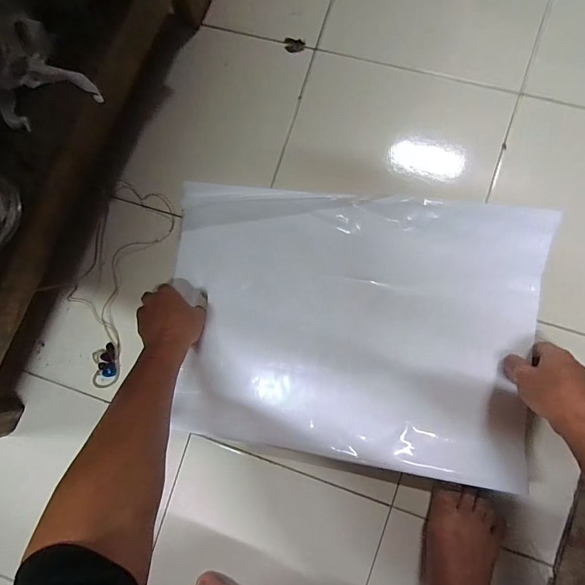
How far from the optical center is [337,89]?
21.79 inches

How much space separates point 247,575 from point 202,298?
0.40 meters

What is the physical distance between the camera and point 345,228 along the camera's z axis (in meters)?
0.49

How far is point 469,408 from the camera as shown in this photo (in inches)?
17.92

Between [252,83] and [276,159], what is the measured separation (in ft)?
0.41

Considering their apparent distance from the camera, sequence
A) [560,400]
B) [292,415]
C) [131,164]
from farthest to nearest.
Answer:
[131,164]
[292,415]
[560,400]

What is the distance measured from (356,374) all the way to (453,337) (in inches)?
5.30

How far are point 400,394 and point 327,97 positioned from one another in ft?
1.42

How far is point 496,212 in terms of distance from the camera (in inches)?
18.45

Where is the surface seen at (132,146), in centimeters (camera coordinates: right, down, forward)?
(-23.7, -21.1, 55.9)

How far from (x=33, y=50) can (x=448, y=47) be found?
1.771 ft

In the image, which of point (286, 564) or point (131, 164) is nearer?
point (286, 564)

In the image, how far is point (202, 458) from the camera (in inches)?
20.22

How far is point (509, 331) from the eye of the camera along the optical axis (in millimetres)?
459

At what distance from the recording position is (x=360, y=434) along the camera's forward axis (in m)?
0.46

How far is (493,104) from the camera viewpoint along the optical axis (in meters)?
0.52

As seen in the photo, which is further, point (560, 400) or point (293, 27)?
point (293, 27)

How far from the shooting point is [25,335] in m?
0.50

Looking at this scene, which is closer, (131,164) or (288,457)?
(288,457)

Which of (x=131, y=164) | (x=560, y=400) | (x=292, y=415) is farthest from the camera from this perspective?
(x=131, y=164)

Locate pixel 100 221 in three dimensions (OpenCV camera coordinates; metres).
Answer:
(-0.281, -0.100, 0.544)

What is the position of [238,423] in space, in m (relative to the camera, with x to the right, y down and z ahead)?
(-0.073, 0.179, 0.479)

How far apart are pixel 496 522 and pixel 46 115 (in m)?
0.74
